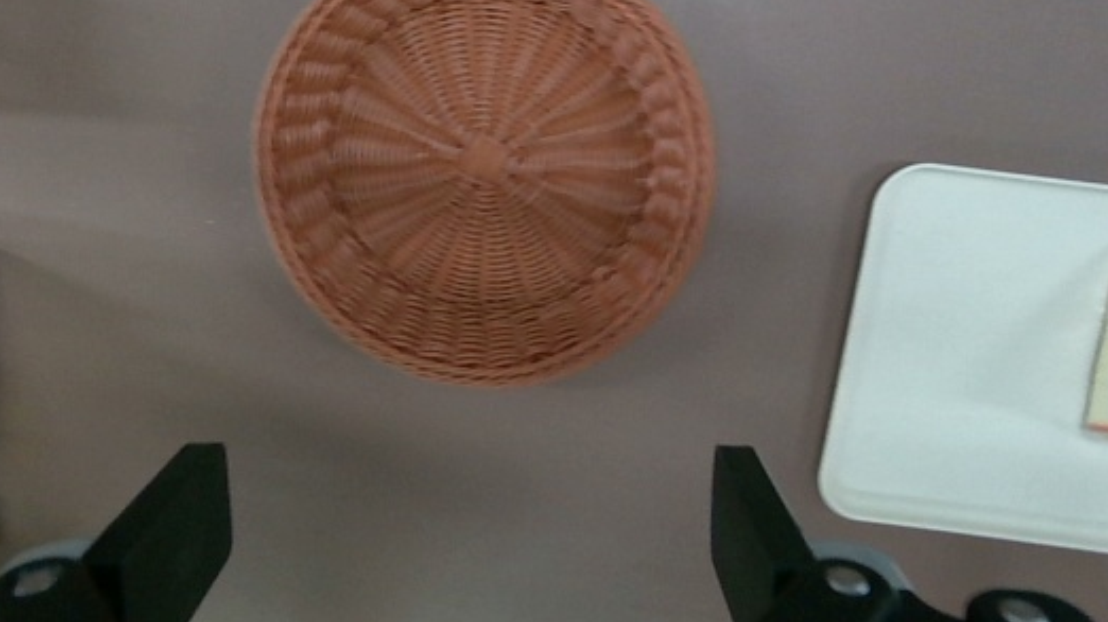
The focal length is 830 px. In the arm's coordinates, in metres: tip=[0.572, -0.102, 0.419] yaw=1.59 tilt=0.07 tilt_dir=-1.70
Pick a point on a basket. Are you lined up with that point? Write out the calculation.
Basket: at (487, 170)
Spot straight below the gripper: (560, 178)
Error right in the image ≈ -0.050 m
Error up in the image ≈ 0.005 m
Image right, in the arm's axes = (cos(yaw), sin(yaw)) = (cos(1.59), sin(1.59)) = (-0.019, 1.000)
Image up, in the arm's axes = (-sin(yaw), cos(yaw)) = (-1.000, -0.019)
Move = error right × image right + error up × image up = -0.050 × (-0.019, 1.000) + 0.005 × (-1.000, -0.019) = (-0.004, -0.050) m
Goal = tip + move = (0.572, -0.102) + (-0.004, -0.050) = (0.568, -0.152) m
Length of the move = √((-0.004)² + (-0.050)²) = 0.050 m
Lined up (within 0.02 m)? 0.050 ≥ 0.02, so no
